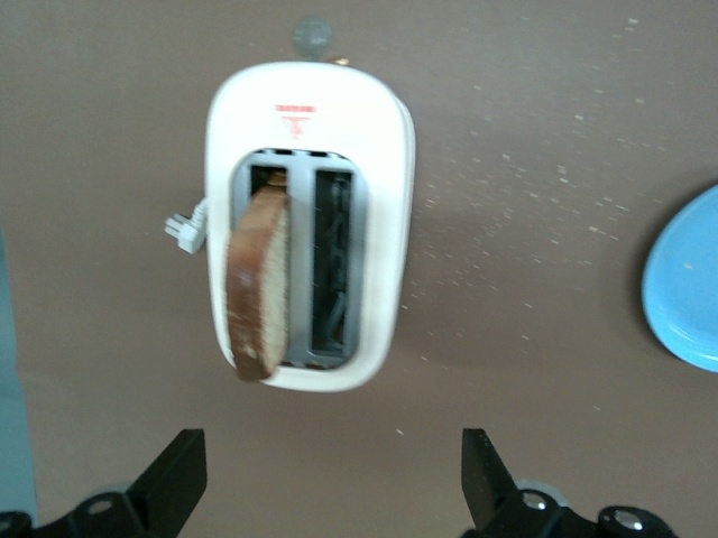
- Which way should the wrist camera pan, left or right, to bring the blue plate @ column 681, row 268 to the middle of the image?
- right
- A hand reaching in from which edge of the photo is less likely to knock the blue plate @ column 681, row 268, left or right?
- left
